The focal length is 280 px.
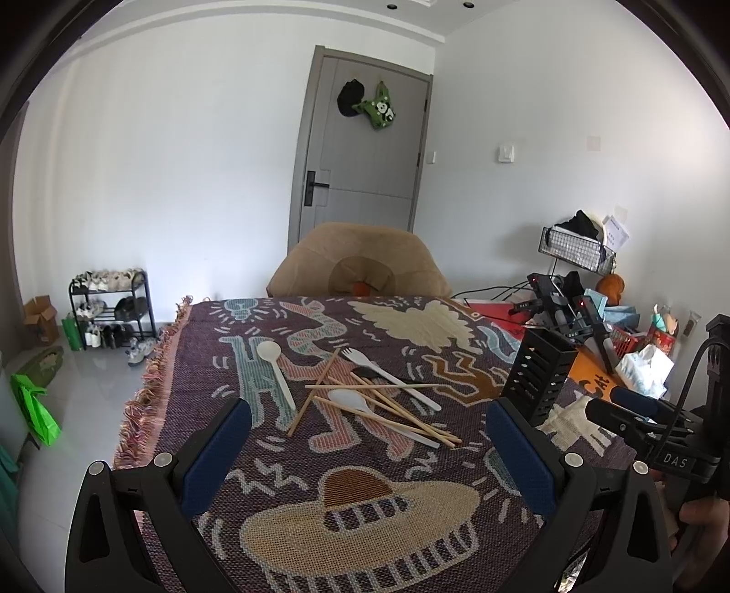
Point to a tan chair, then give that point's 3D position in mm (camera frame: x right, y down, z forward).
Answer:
(361, 260), at (-19, -181, 882)

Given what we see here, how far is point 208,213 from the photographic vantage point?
4.701 feet

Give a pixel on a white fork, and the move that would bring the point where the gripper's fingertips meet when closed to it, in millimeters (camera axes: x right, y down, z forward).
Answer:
(393, 377), offset (37, 51, 265)

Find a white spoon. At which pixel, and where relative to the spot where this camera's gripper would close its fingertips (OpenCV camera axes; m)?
[349, 400], offset (-0.021, 0.067, 0.201)

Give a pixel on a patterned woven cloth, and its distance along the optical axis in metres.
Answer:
(365, 502), 0.217 metres

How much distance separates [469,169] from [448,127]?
39.1cm

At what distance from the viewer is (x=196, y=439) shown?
2.98 inches

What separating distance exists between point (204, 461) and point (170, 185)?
1845 millimetres

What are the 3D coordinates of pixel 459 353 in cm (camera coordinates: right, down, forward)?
(17.0, 6.7, 49.6)

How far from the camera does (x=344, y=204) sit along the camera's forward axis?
5.658 ft

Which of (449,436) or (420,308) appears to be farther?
(420,308)

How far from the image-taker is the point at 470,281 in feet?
4.600

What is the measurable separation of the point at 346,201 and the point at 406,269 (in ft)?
3.520

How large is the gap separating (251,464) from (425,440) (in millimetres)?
191

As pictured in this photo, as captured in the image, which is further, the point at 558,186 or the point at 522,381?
the point at 558,186

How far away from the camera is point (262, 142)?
135.9 cm

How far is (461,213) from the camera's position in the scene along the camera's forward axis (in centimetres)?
142.3

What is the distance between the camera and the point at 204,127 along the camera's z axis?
1.177 metres

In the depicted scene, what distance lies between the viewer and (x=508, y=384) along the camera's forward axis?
0.361 metres

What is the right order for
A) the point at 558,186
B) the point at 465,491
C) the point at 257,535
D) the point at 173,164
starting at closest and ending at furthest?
the point at 257,535, the point at 465,491, the point at 558,186, the point at 173,164

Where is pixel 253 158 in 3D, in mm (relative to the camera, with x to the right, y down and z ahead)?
(-680, -949, 1388)
